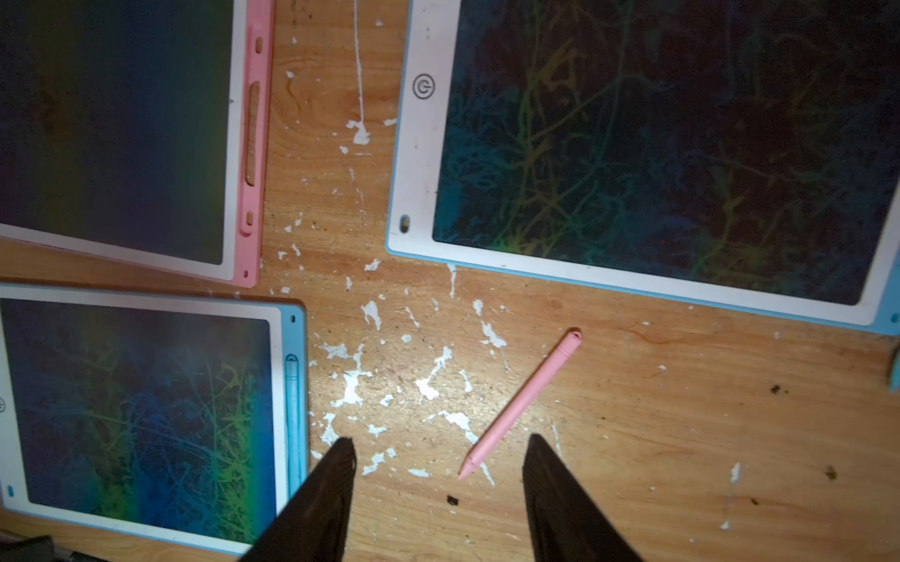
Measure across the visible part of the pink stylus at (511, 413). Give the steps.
Real span ~ 12.0 cm
Endpoints: (458, 478), (579, 332)
Span in pixels = sqrt((579 - 458)**2 + (478 - 332)**2) = 190 px
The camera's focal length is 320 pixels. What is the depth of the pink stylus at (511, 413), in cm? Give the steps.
Depth = focal length * real span / span in pixels = 320 * 12.0 / 190 = 20.2 cm
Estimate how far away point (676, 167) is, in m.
0.171
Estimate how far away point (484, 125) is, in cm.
18.4
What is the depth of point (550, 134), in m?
0.179
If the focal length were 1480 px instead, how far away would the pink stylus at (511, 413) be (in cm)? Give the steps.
Depth = focal length * real span / span in pixels = 1480 * 12.0 / 190 = 93.5 cm
